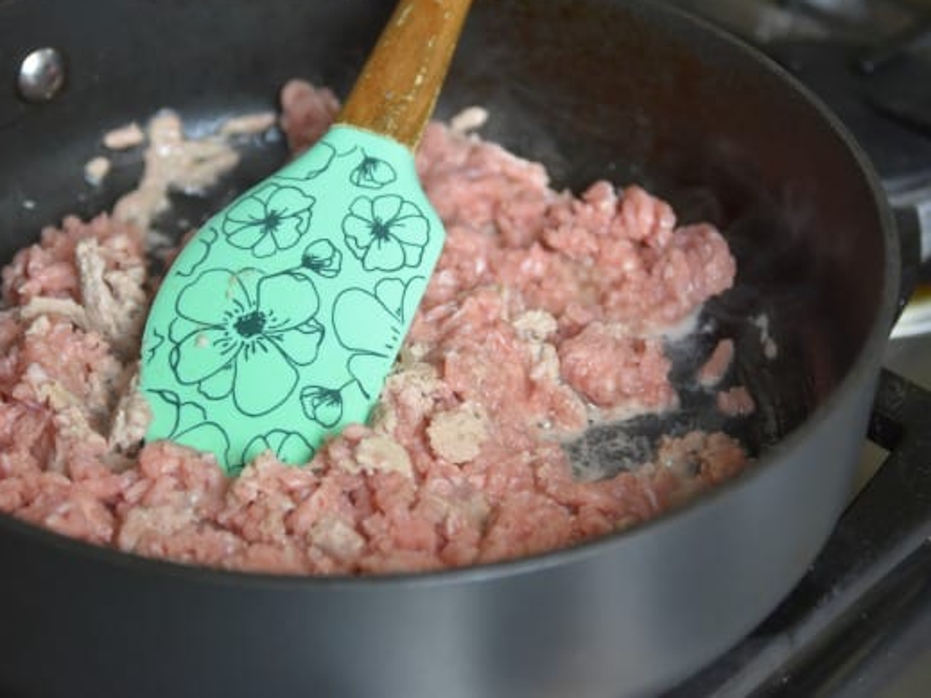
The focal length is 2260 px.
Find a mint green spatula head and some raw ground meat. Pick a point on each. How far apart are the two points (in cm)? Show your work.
Mint green spatula head: at (293, 305), depth ≈ 56.5 cm
Raw ground meat: at (433, 426), depth ≈ 54.0 cm
Difference in the image plane ≈ 4.5 cm
Depth difference = 56.5 - 54.0 = 2.5 cm
Straight-line distance = √(difference in the image plane² + depth difference²) = √(4.5² + 2.5²) = 5.1 cm
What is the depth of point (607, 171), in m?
0.650
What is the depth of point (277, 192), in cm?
59.2
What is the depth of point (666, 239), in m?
0.620
